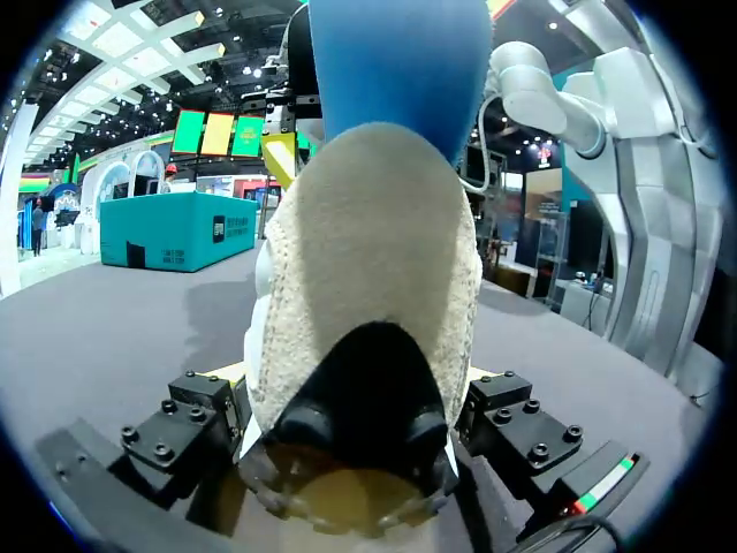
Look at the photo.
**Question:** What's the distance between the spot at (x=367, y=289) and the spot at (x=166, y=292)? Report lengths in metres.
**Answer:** Around 0.323 m

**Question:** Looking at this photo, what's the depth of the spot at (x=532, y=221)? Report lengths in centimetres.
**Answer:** Around 345.9 cm

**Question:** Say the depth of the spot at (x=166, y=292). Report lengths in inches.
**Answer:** Around 9.7 in

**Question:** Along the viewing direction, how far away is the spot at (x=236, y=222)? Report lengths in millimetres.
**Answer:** Around 523 mm

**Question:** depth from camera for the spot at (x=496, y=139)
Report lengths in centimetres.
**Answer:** Around 432.8 cm

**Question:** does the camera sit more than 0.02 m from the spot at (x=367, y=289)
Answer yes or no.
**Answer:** Yes

